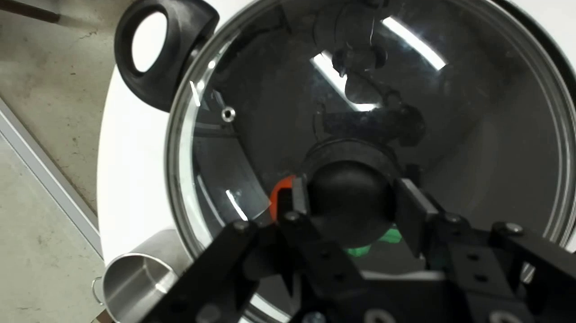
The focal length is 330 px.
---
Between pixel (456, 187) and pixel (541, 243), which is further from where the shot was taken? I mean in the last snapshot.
pixel (456, 187)
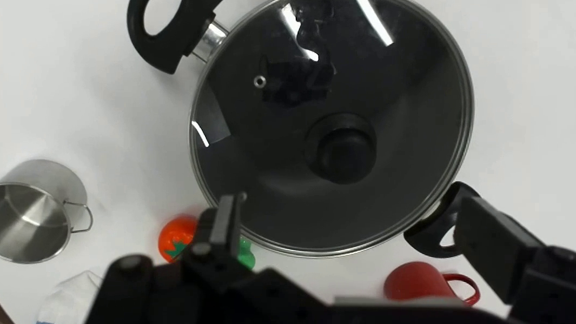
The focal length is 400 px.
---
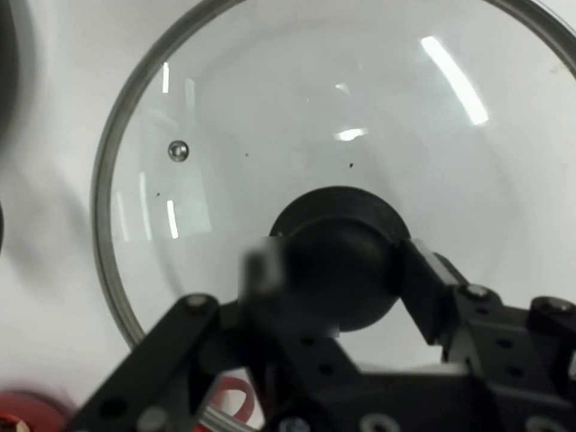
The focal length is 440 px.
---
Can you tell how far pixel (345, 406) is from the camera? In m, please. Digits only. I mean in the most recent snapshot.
0.078
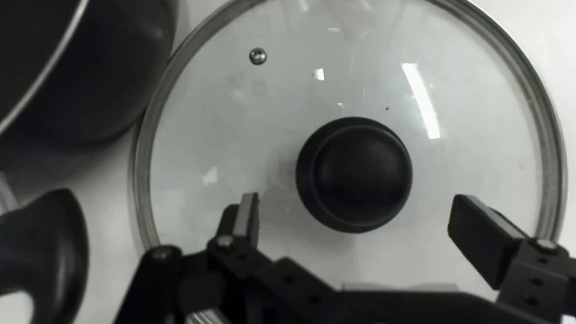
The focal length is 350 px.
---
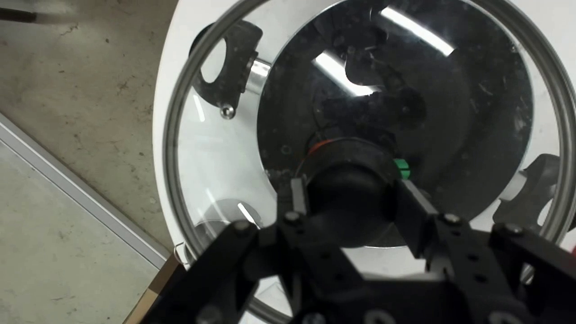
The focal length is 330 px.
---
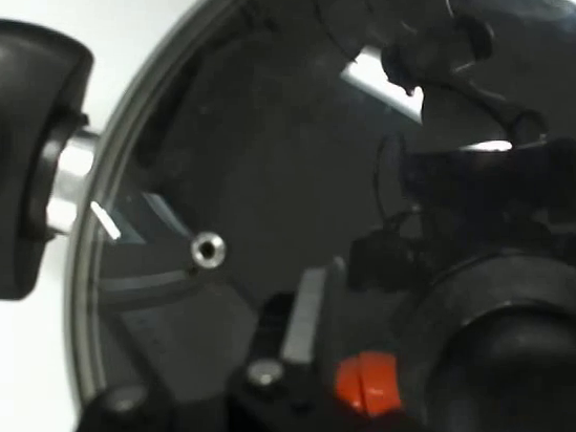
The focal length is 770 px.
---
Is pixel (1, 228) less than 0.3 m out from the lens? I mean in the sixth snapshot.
yes
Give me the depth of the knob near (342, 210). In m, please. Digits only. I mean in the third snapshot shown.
0.164
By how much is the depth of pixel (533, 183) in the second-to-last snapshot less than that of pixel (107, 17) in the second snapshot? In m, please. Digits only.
0.183
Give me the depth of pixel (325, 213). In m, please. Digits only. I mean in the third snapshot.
0.163
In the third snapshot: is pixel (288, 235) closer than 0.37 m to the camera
yes
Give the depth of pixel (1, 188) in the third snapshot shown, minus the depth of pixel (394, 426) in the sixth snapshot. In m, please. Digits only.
0.228
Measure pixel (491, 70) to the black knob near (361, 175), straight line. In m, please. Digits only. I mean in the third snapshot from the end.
0.119
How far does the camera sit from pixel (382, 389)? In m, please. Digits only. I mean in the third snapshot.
0.084
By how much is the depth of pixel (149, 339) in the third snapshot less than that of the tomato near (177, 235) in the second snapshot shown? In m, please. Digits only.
0.343
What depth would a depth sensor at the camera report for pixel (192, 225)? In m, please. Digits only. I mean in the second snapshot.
0.463
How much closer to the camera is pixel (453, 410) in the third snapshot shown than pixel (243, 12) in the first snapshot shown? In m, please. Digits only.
0.111
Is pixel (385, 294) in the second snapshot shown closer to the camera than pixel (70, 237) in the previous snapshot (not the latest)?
yes
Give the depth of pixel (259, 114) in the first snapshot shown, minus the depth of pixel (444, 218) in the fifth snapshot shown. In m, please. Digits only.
0.092
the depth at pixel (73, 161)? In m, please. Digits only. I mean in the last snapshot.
0.223
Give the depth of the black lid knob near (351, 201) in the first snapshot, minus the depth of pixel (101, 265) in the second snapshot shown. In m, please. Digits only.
-0.328
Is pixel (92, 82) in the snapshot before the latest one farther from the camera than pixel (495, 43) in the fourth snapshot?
yes
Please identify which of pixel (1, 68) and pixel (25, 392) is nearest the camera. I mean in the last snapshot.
pixel (1, 68)
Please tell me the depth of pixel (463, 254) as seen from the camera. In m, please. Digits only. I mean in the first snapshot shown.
0.099
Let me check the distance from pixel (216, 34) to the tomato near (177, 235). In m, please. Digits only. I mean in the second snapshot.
0.238
